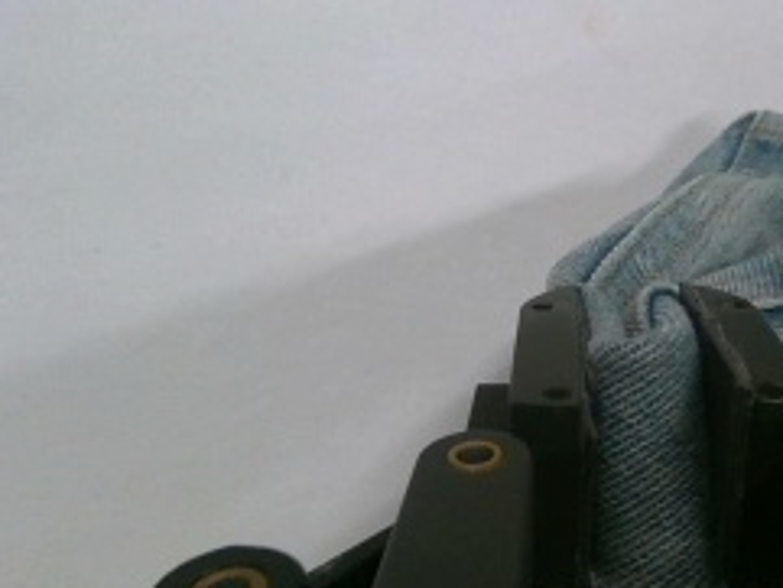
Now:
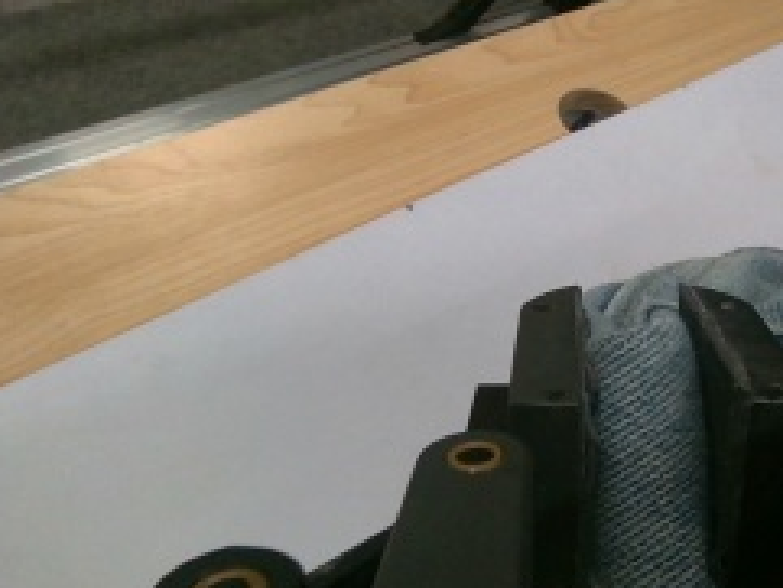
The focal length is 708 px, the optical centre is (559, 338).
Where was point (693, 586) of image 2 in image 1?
moved
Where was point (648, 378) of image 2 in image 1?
moved
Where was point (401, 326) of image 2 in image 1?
[198, 33]
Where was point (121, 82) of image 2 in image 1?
out of view
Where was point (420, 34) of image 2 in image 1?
out of view
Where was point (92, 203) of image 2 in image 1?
out of view
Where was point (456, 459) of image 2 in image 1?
on the gripper
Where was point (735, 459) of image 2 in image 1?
on the gripper
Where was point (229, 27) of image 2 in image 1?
out of view
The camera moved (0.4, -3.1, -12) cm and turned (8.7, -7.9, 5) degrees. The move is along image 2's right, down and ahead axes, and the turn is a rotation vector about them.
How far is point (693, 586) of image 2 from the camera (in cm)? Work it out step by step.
Match in image 1: it moved, so can't triangulate
Depth ≈ 8.5 cm
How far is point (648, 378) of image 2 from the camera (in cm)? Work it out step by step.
Match in image 1: it moved, so can't triangulate
Depth ≈ 9.7 cm
